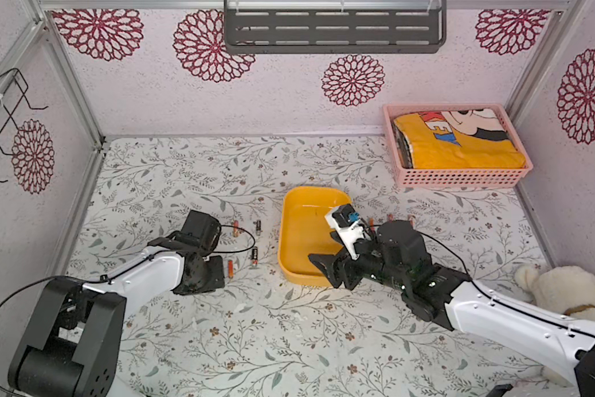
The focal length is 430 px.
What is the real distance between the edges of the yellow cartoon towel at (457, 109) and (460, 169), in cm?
20.7
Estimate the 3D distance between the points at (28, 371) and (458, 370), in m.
0.746
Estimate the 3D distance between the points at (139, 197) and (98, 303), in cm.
66.7
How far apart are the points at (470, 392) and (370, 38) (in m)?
0.750
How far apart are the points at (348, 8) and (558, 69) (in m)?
0.546
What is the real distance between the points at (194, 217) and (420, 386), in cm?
53.8
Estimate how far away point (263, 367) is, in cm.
84.3
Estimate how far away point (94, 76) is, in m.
1.124
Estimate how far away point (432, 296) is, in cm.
61.1
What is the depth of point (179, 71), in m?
1.120
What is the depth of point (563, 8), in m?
0.967
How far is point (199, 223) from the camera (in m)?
0.760
